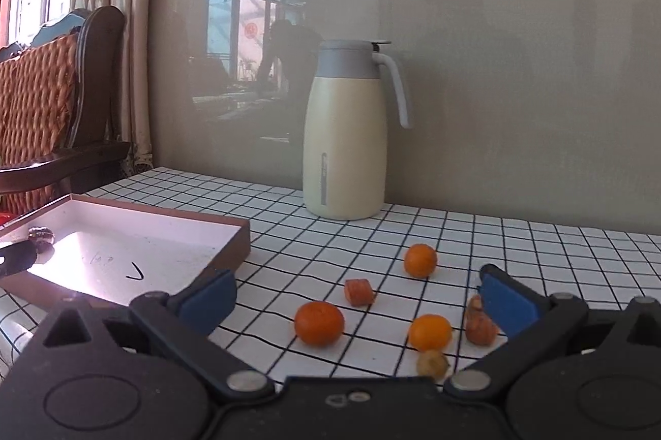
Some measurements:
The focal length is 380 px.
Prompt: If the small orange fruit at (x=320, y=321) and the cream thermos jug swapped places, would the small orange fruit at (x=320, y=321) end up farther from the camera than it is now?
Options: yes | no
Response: yes

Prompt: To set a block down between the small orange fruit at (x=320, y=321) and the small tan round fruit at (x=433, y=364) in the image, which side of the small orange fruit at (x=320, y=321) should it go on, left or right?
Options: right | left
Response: right

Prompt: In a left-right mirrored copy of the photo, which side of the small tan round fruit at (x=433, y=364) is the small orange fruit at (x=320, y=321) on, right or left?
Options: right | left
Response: right

